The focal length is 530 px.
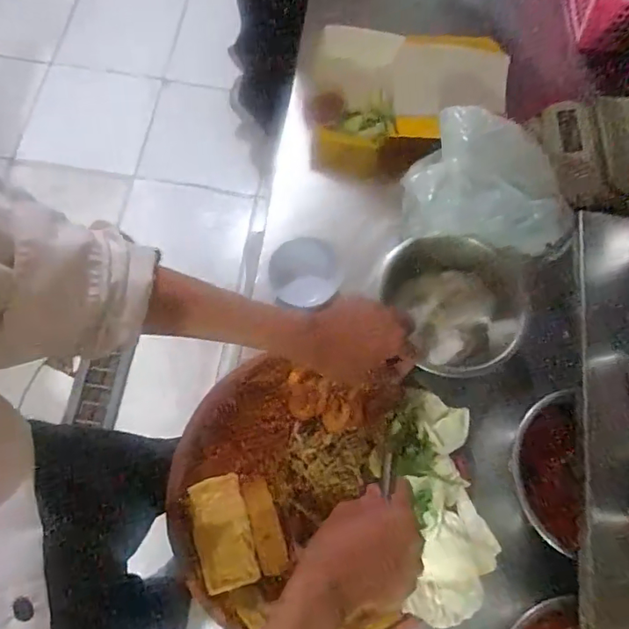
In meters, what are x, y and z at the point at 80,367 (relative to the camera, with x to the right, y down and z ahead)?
(-0.678, 0.154, 1.531)

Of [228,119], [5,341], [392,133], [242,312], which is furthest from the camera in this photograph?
[228,119]

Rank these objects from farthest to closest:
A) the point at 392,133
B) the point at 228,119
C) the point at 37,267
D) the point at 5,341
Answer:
the point at 228,119 > the point at 392,133 > the point at 5,341 > the point at 37,267

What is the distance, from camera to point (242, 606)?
52.9 cm

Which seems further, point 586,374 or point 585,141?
point 585,141

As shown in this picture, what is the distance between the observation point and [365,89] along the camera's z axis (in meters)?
0.874

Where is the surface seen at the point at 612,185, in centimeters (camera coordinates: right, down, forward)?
(43.8, -18.9, 77.5)

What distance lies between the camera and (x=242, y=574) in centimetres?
53.9

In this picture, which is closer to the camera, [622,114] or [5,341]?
[5,341]

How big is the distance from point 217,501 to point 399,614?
0.217 m

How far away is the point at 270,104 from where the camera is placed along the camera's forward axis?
1.854 metres

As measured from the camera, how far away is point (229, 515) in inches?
22.11

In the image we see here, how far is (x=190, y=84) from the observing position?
1.918m

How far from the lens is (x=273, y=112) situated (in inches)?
73.00

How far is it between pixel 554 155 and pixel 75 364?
1.334m

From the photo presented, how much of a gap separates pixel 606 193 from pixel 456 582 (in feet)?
1.929

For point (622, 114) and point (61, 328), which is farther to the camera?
point (622, 114)

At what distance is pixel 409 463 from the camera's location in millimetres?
589

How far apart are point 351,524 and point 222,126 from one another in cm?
169.2

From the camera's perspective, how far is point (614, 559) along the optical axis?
1.653 feet

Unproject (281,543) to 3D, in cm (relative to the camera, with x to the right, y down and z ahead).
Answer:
(-3.5, 24.0, 55.5)

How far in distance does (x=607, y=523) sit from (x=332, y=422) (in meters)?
0.293

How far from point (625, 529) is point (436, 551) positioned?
18.1cm
